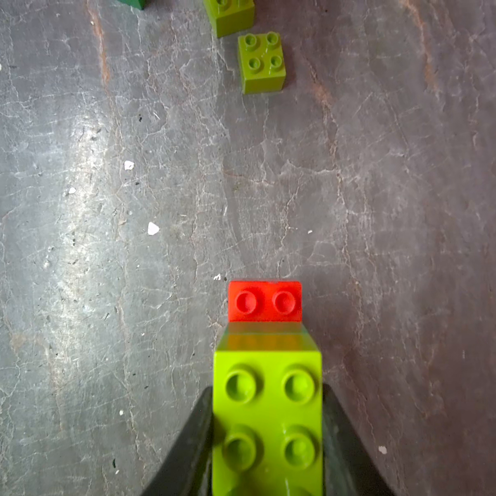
In the eye-in-hand camera, the up/down gap between the gripper's aim and the lego located at (x=261, y=60) is 11 cm up.
The remaining forward travel before the fingers are even with the lego located at (x=261, y=60) is 18 cm.
